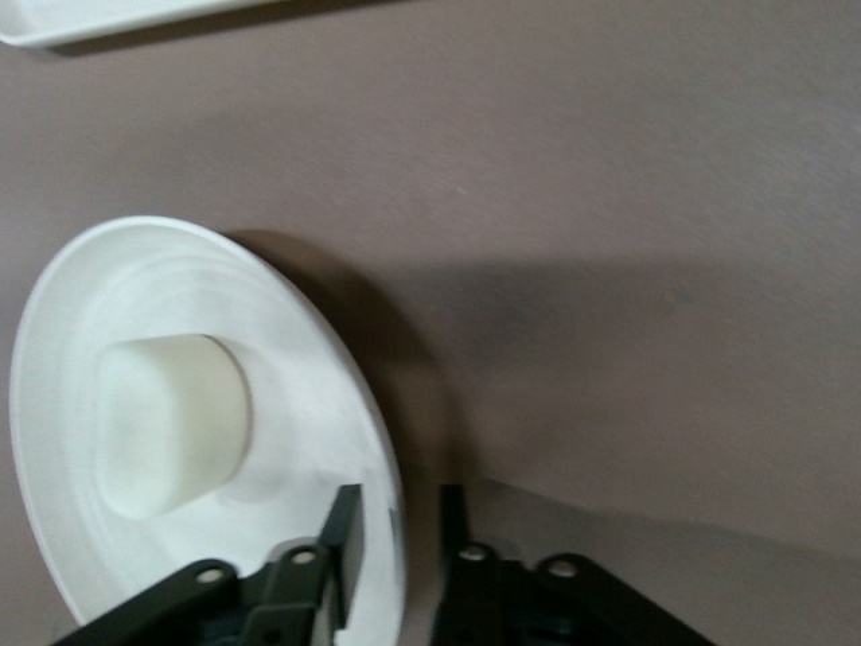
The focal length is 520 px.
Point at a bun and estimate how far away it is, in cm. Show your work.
Pixel: (168, 424)
Opposite edges: (173, 337), (173, 509)
Span in the image = 509 - 337 = 172 px
Real span ~ 5.4 cm
Distance from the camera = focal length * real span / span in the image = 520 * 5.4 / 172 = 16.3 cm
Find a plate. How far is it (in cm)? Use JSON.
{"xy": [202, 269], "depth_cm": 17.7}
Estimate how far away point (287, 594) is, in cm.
10.1
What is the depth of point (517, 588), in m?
0.11
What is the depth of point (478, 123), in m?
0.15
